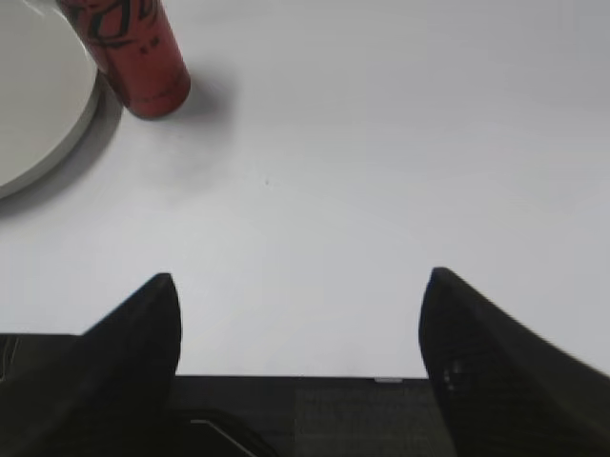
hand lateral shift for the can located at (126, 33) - 10.6 centimetres left.
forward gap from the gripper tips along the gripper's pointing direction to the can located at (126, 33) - 21.8 centimetres.
